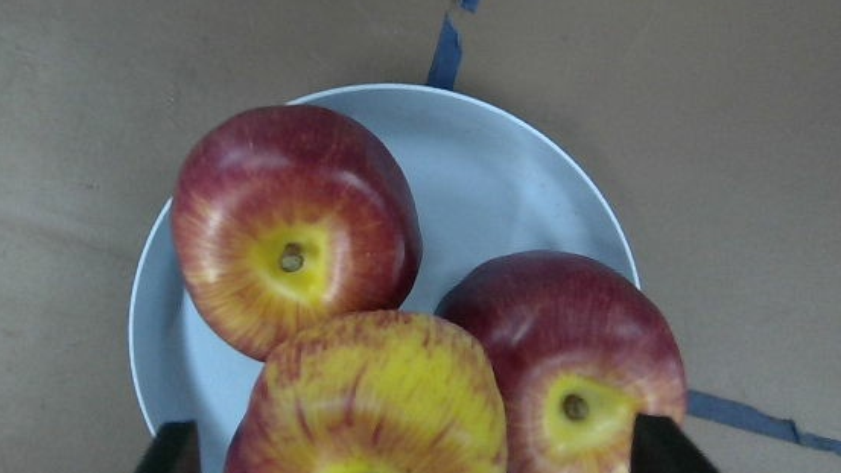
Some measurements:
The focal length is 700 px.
In the left-right direction, how far is the plate seen at column 496, row 187 from the fingers? Tell me briefly.
Answer: 1.5 in to the right, approximately.
In the left-right direction, how far is the yellow-streaked apple seen at column 367, row 441 from the fingers? Tell me briefly.
Answer: 0.4 in to the left, approximately.
Give me the depth of the plate seen at column 496, row 187. Tell me briefly.
Answer: Around 10.0 in.
